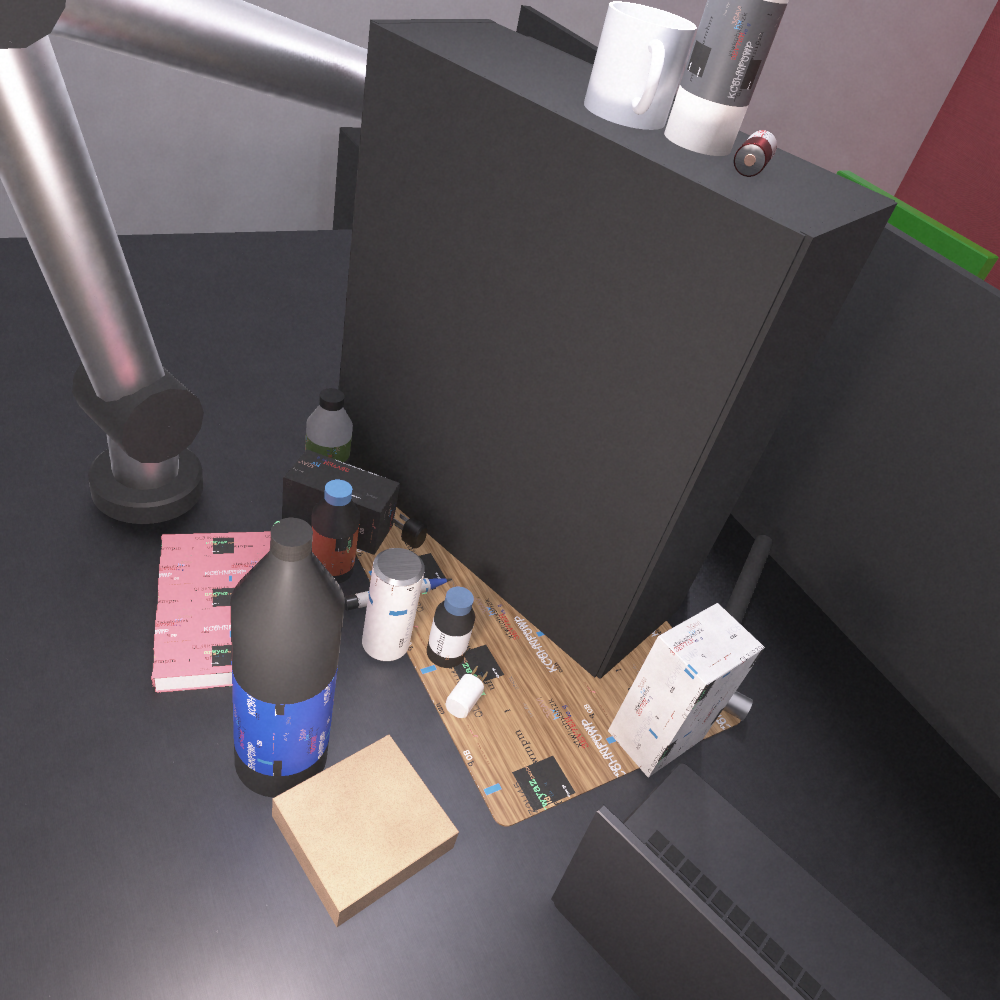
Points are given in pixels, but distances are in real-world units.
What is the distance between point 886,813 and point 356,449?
77.3 cm

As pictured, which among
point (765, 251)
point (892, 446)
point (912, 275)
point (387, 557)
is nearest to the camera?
point (765, 251)

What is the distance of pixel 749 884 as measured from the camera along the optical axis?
0.777 meters

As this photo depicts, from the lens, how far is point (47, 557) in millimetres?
906

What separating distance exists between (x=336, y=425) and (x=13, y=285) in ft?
2.247

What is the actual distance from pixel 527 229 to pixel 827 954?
0.726 metres

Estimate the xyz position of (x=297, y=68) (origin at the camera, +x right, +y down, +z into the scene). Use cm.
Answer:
(-20.4, -43.5, 81.1)

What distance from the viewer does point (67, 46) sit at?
98.31 inches

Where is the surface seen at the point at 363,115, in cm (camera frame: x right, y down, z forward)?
(-14.2, -40.0, 83.7)

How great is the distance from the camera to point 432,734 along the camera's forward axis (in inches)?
33.08

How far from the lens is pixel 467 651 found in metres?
0.926

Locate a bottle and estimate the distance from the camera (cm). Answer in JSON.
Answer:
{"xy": [336, 530], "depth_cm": 90.2}

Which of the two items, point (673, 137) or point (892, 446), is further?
point (892, 446)

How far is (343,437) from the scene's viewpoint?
3.304ft

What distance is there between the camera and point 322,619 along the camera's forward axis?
2.024ft

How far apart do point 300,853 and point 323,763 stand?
0.091 m

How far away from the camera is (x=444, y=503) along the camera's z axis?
39.48 inches

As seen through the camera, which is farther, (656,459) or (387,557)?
(387,557)

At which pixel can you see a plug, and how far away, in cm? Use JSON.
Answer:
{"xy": [465, 694], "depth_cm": 84.6}
